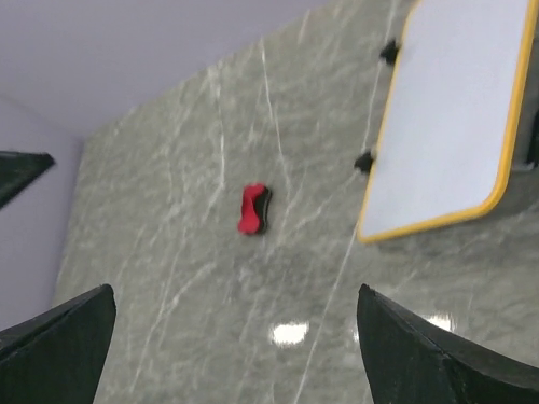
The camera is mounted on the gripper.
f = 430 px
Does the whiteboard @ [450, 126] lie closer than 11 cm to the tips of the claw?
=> nope
